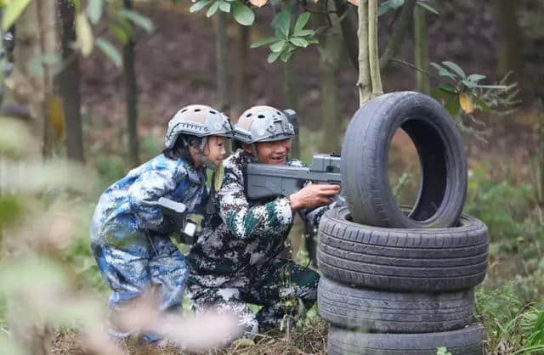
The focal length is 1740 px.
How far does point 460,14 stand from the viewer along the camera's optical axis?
36.1 m

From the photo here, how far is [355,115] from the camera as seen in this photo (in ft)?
28.3

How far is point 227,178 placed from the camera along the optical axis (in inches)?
395

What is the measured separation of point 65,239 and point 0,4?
1.91ft

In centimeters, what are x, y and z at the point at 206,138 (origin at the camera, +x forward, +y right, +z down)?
(987, -37, -22)

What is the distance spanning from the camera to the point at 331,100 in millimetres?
20134

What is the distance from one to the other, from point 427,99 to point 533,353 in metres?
1.46

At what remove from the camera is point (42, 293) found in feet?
13.2

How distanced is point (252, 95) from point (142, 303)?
21.3 m

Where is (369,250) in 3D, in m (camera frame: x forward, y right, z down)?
(8.26, 0.46, 0.35)

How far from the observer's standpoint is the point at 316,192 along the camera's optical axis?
9494 millimetres

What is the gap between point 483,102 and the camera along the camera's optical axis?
36.1ft

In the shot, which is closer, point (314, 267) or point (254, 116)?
point (254, 116)

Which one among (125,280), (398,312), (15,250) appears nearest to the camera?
(15,250)

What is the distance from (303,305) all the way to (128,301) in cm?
105

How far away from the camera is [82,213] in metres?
5.37

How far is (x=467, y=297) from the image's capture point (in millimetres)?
8696

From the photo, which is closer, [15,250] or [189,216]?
[15,250]

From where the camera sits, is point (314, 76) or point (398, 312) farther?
point (314, 76)

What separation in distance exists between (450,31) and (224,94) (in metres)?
19.9

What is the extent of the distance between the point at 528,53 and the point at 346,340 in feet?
79.7

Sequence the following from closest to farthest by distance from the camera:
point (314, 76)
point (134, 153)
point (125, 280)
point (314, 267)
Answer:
point (125, 280) < point (314, 267) < point (134, 153) < point (314, 76)

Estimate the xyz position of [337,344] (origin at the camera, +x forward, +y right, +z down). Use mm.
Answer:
(8851, 331, 851)
